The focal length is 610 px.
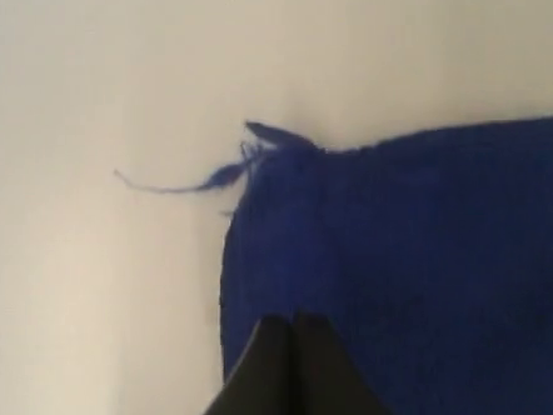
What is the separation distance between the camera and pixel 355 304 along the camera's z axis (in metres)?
0.169

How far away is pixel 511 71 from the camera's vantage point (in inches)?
7.36

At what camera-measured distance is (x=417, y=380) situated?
0.165m

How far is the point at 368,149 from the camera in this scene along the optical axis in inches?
7.10

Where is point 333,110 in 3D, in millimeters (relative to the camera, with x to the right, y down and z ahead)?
(17, -29, 185)

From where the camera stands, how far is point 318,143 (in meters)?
0.183

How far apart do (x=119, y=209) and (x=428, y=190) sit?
90mm

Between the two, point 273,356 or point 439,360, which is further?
point 439,360

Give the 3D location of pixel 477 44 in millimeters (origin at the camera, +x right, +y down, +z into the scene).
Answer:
(62, -50, 189)

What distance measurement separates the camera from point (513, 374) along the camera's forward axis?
0.544 ft

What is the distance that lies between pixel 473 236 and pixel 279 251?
0.055 metres

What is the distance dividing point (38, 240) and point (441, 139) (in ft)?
0.393

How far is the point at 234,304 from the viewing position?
0.171m

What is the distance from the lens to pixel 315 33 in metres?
0.189

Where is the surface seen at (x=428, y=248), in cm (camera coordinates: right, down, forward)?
(4.3, 1.1, 17.3)

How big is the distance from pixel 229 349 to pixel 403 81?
9.4 centimetres

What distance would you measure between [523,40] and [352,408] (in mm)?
147

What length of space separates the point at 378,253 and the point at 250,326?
0.134 feet

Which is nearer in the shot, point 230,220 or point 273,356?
point 273,356

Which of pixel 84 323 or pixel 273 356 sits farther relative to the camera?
pixel 84 323

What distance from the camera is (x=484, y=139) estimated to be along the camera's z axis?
7.10 inches
